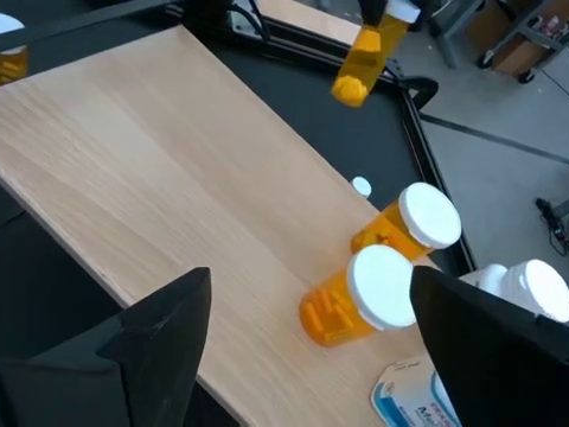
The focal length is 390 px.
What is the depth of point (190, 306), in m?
0.086
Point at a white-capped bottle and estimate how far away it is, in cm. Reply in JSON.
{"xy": [528, 284], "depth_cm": 22.3}
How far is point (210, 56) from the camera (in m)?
0.328
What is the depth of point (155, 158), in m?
0.255
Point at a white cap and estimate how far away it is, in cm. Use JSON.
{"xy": [381, 271], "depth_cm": 20.1}
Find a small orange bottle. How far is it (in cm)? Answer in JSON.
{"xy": [357, 306], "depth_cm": 19.2}
